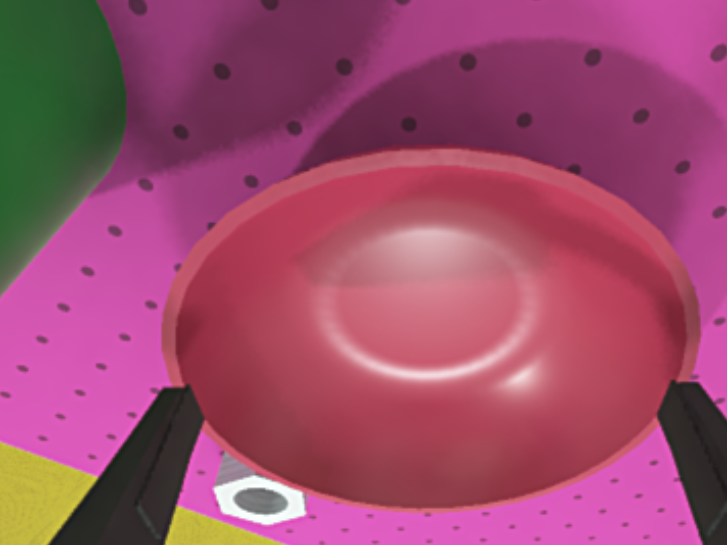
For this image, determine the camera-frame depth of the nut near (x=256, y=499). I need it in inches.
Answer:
about 8.6 inches
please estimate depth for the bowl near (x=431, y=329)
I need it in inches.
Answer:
about 6.4 inches
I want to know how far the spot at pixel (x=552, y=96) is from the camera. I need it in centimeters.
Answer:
about 12.0 centimeters
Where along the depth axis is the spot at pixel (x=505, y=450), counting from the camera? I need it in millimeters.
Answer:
about 168 millimeters
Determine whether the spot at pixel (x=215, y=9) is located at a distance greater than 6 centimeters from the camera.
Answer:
yes
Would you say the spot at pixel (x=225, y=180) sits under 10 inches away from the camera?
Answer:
yes
